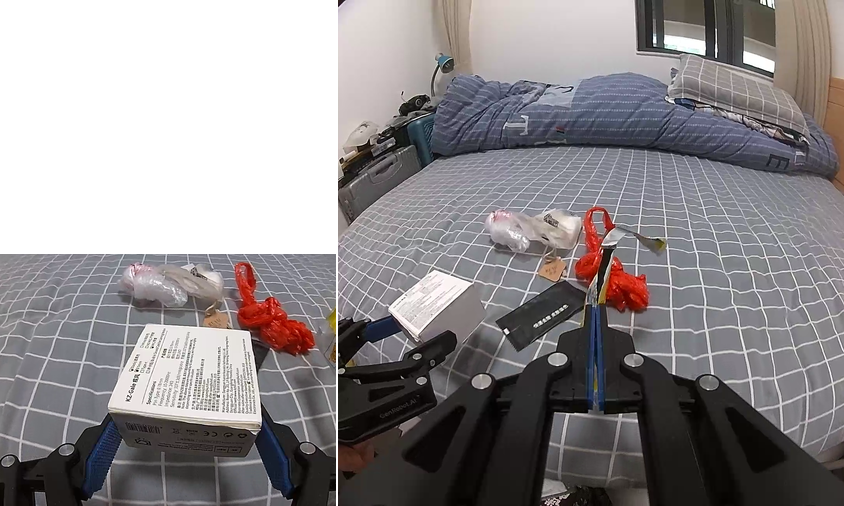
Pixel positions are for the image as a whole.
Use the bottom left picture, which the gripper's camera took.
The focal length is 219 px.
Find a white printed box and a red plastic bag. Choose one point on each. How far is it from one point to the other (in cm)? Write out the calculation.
White printed box: pixel (188, 380), depth ≈ 10.3 cm
Red plastic bag: pixel (270, 319), depth ≈ 27.5 cm
Difference across the image ≈ 12.6 cm
Depth difference = 27.5 - 10.3 = 17.2 cm
Straight-line distance = √(difference across the image² + depth difference²) = √(12.6² + 17.2²) = 21.3 cm
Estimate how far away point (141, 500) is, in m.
0.154
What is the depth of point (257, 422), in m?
0.086
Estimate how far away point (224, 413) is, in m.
0.089
